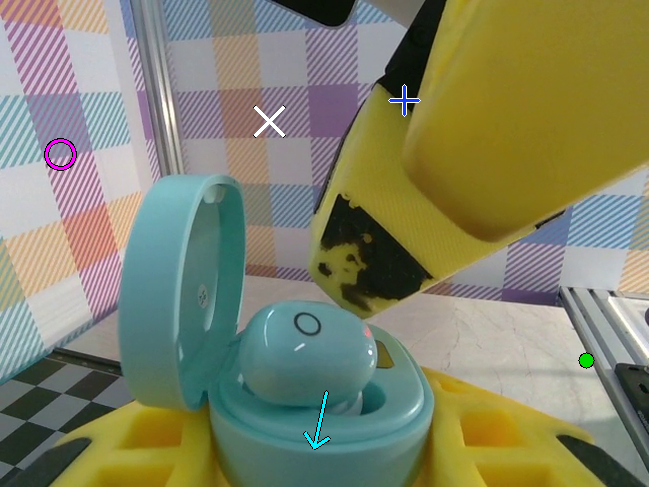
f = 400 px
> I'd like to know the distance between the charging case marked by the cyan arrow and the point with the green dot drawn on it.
572 mm
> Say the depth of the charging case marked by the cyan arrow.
52 mm
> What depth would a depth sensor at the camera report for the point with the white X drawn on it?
734 mm
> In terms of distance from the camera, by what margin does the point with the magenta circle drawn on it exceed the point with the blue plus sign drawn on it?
486 mm
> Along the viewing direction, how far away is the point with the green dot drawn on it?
498 mm
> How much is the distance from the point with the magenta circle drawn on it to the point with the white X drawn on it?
341 mm
